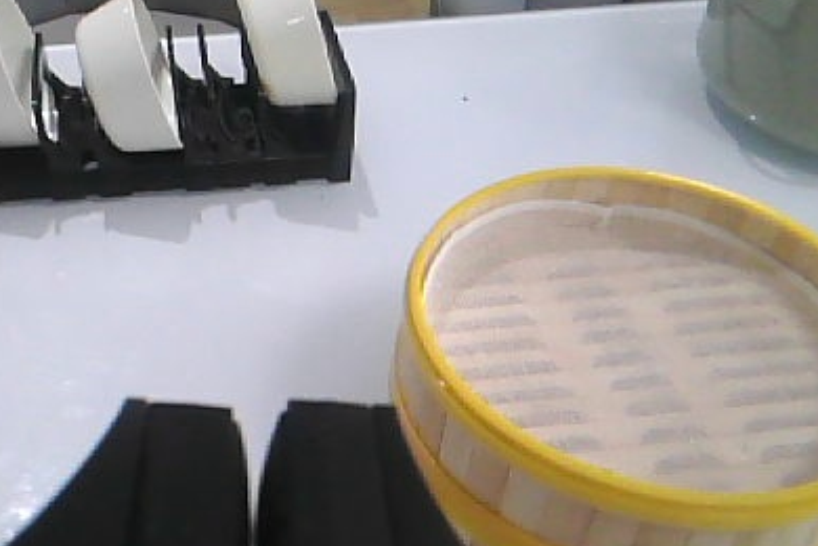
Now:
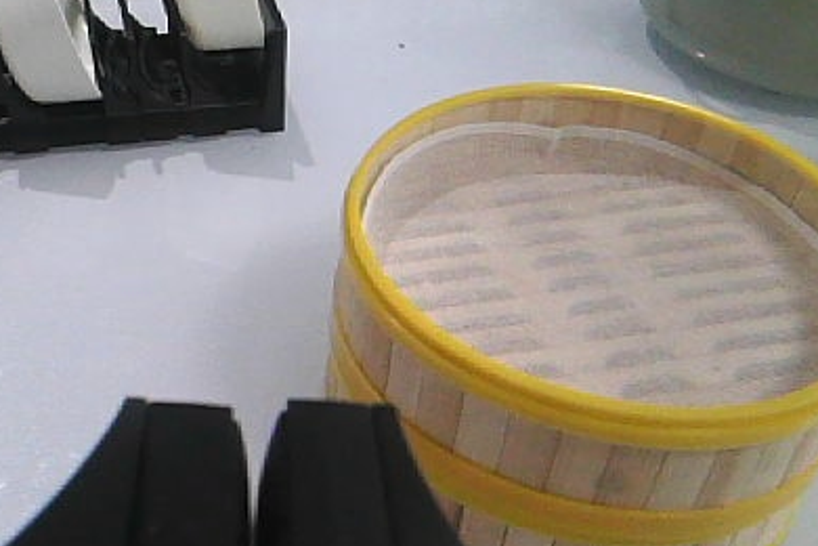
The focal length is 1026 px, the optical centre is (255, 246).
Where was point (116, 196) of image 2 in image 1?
[193, 241]
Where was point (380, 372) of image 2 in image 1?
[435, 438]
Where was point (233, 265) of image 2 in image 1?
[300, 313]
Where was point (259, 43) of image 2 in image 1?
[330, 101]
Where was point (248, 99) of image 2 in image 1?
[318, 152]
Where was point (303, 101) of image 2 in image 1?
[369, 152]
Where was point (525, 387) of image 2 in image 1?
[564, 465]
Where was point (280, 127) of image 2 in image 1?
[346, 177]
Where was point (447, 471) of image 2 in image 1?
[492, 530]
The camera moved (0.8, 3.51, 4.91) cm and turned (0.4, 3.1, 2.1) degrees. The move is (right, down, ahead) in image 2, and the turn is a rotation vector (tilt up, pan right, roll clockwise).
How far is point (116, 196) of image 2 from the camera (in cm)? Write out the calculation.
Same point in image 1: (193, 241)
Lens distortion: small
Without the rotation = (193, 241) rotated by (-0.4, -3.1, -2.1) degrees = (137, 251)
Parallax in y = 251 - 196 = 55 px
Pixels from centre = 251 - 246 = 5 px
Depth = (focal length * move down - pixels from centre * move ahead) / parallax = (1026 * 3.51 - 5 * 4.91) / 55 = (3601.26 - 24.55) / 55 = 3576.71 / 55 = 65.0 cm
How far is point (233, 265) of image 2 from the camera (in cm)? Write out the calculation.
Same point in image 1: (300, 313)
Lens distortion: small
Without the rotation = (300, 313) rotated by (-0.4, -3.1, -2.1) degrees = (247, 319)
Parallax in y = 319 - 265 = 54 px
Pixels from centre = 319 - 246 = 73 px
Depth = (focal length * move down - pixels from centre * move ahead) / parallax = (1026 * 3.51 - 73 * 4.91) / 54 = (3601.26 - 358.43) / 54 = 3242.83 / 54 = 60.1 cm
